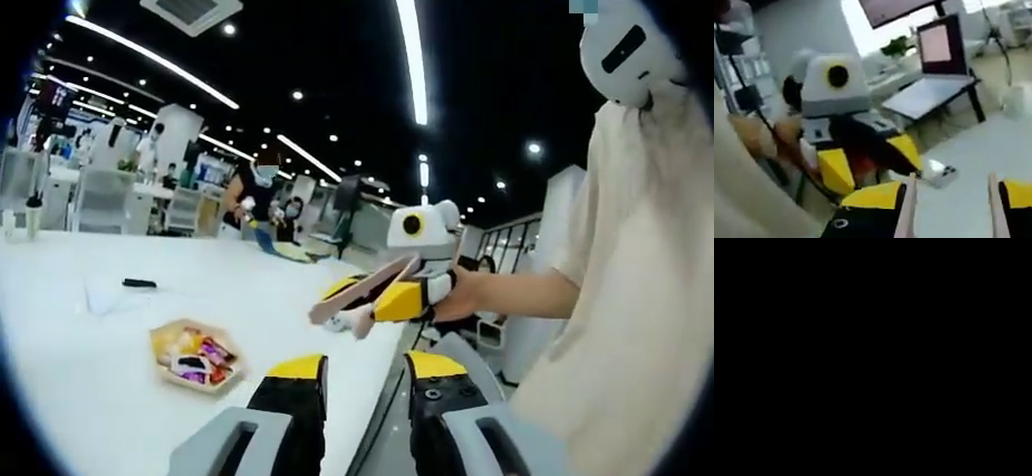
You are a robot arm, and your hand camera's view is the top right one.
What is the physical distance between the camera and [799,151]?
29.9cm

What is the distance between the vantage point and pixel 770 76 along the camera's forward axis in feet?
10.387

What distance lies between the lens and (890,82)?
219.0cm

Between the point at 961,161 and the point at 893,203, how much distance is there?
0.588 meters

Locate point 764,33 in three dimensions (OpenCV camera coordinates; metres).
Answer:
(-2.147, -1.435, 4.363)

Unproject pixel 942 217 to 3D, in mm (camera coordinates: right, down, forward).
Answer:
(125, 207, 487)

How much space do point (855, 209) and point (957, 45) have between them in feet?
2.778

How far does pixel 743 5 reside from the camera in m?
2.850

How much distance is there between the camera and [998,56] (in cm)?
416.1

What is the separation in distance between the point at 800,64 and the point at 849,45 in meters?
4.355

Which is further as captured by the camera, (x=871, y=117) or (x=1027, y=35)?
(x=1027, y=35)

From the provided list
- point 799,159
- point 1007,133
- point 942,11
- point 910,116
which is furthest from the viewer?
point 942,11

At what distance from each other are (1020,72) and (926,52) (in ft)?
8.632

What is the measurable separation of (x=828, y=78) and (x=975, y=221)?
369 millimetres

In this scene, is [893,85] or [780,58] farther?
[780,58]

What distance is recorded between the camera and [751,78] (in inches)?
94.55

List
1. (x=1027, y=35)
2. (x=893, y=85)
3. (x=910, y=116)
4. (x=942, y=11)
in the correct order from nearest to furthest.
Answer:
(x=910, y=116), (x=942, y=11), (x=893, y=85), (x=1027, y=35)

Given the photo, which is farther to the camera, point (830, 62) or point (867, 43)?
point (867, 43)

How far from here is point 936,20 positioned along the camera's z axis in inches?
36.22

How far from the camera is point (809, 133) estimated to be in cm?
24.7

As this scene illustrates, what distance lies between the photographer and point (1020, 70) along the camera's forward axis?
307.0cm

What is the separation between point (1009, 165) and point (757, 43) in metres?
3.403

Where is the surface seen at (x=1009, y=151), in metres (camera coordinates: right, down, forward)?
(0.324, 0.092, 0.561)
